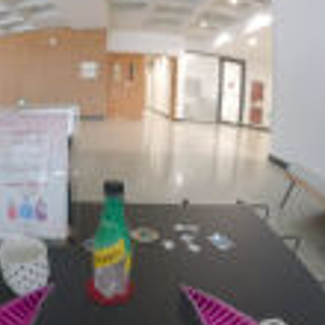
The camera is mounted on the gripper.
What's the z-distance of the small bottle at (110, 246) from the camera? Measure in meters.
approximately 0.37 meters
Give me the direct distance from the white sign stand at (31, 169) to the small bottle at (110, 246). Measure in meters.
approximately 0.30 meters
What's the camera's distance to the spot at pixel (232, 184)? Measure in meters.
approximately 2.59 meters
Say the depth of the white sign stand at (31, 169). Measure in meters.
approximately 0.54 meters
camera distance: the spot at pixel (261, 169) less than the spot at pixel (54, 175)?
no
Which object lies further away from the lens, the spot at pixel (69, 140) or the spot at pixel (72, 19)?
the spot at pixel (72, 19)
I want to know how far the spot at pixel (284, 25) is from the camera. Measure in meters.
approximately 2.95 meters
